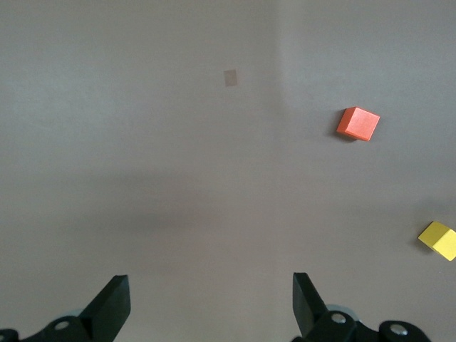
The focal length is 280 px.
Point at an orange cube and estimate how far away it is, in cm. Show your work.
Pixel: (358, 123)
Edge pixels: (341, 117), (374, 130)
Apparent size = √((374 − 341)² + (130 − 117)²) = 35 px
Actual size ≈ 6.2 cm
Depth = focal length × actual size ÷ apparent size = 280 × 6.2 ÷ 35 = 49.6 cm
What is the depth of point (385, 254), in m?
0.591
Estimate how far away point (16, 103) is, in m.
0.561
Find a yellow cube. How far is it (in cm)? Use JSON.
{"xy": [438, 240], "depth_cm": 54.3}
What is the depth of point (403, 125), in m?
0.543
